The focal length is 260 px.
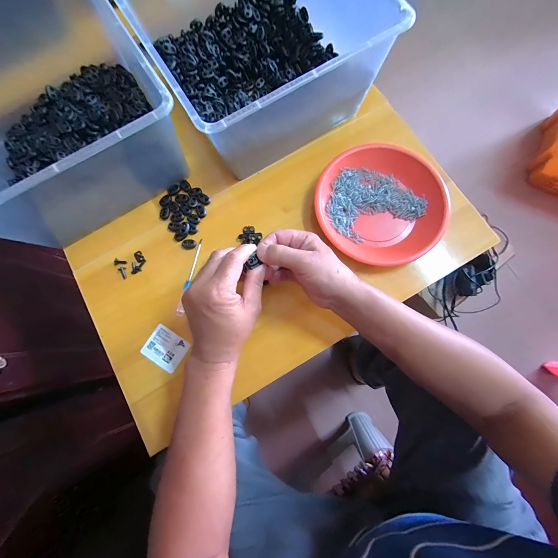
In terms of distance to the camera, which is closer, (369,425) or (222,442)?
(222,442)

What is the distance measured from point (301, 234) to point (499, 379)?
270mm

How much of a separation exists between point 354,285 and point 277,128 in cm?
32.8

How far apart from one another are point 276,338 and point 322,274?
0.470 feet

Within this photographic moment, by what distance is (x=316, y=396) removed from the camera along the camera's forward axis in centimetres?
82.0

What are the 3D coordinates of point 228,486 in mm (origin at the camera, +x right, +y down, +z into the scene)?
(-57, 237, 293)

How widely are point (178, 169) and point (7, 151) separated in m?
0.299

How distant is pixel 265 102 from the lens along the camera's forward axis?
292 mm

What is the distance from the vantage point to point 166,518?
25.7 centimetres

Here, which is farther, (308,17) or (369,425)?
(369,425)

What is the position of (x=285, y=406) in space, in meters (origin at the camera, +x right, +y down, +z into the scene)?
(0.022, 0.397, 0.802)

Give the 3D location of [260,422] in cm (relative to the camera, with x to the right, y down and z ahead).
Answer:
(-5.4, 43.1, 77.0)

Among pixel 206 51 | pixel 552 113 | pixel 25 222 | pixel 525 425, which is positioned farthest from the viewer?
pixel 552 113

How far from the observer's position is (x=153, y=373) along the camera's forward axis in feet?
1.214

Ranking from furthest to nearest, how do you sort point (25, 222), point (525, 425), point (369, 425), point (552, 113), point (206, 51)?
point (552, 113), point (369, 425), point (206, 51), point (25, 222), point (525, 425)

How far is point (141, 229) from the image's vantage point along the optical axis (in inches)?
16.27

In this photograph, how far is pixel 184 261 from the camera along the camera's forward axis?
40.8cm

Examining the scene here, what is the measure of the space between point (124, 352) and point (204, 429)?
18.8 centimetres

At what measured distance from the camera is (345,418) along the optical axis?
80.4 centimetres

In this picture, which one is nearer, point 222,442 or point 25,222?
point 222,442

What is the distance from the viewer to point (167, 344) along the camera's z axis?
0.378m

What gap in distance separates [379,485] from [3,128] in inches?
37.41

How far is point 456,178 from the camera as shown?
5.449 ft
